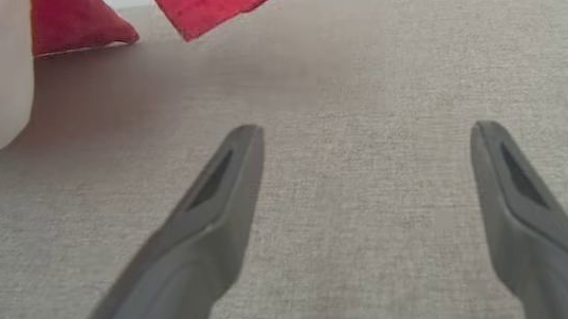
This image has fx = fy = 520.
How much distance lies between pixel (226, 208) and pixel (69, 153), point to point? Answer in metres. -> approx. 0.210 m
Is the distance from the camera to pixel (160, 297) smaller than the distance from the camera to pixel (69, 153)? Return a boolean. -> true
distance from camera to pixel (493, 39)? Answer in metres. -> approx. 0.284 m
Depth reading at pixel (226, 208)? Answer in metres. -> approx. 0.094 m
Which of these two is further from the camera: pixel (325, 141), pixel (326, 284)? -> pixel (325, 141)
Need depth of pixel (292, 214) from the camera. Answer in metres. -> approx. 0.214 m
